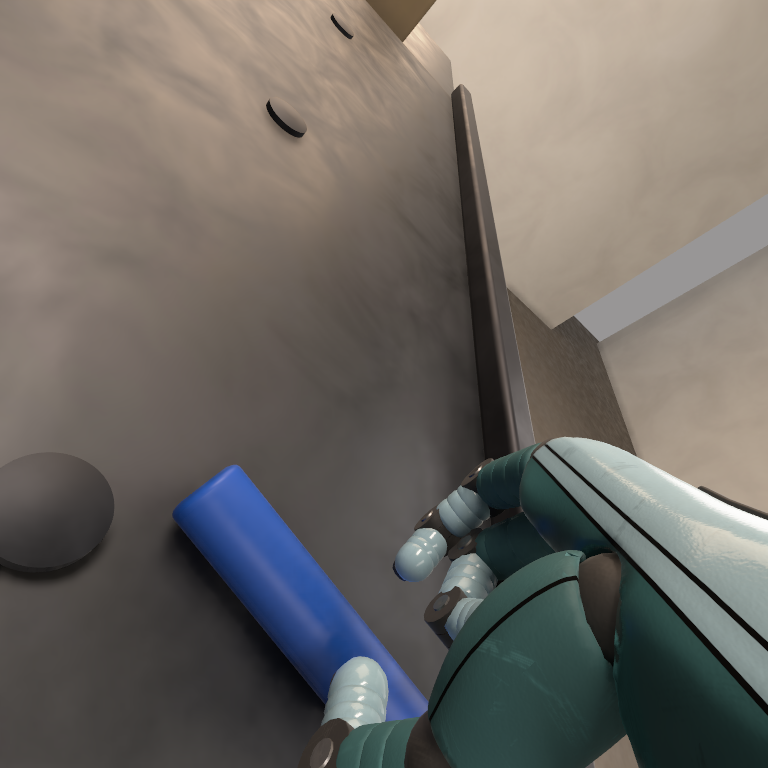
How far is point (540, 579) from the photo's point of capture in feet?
0.247

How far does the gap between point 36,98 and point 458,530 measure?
0.215 metres

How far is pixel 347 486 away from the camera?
193 mm

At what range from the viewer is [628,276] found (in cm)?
319.9

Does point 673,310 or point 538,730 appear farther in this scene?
point 673,310

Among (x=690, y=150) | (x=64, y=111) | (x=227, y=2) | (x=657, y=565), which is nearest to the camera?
(x=657, y=565)

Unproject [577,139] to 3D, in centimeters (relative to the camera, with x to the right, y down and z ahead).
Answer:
(103.7, -131.0, 262.8)

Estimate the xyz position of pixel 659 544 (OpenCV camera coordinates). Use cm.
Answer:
(3.8, 2.2, 6.7)

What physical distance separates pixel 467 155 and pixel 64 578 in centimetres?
54.8

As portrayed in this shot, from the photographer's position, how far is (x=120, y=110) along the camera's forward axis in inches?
8.24

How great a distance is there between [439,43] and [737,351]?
2.727m

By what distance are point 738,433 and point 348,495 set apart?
11.866 ft

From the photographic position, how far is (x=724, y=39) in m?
2.278

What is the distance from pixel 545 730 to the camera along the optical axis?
0.068 metres

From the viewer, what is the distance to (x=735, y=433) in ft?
10.020

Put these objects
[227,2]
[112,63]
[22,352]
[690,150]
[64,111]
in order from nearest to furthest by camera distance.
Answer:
[22,352] → [64,111] → [112,63] → [227,2] → [690,150]

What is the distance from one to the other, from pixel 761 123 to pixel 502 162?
4.255ft

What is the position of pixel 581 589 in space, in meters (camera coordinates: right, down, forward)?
(0.029, 0.030, 0.073)

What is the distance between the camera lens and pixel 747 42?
228.0 cm

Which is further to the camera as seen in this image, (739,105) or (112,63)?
(739,105)

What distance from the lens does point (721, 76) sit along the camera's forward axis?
2.382m

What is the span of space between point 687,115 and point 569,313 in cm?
130.4

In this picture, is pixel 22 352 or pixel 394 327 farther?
pixel 394 327
